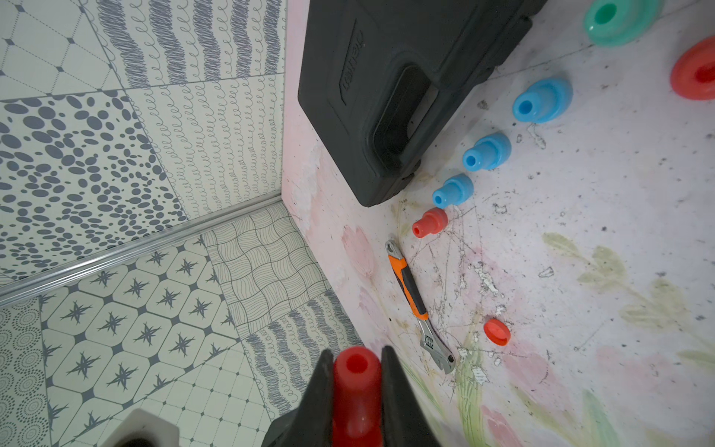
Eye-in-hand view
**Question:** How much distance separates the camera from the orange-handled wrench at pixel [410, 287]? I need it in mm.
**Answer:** 373 mm

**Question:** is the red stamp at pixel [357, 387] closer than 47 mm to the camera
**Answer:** no

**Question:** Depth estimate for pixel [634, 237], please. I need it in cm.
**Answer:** 16.5 cm

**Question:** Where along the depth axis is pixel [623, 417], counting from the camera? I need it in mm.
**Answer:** 208 mm

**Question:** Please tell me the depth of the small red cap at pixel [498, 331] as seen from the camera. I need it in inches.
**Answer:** 11.0 in

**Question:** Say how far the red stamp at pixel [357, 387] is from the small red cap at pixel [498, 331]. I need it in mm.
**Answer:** 271 mm

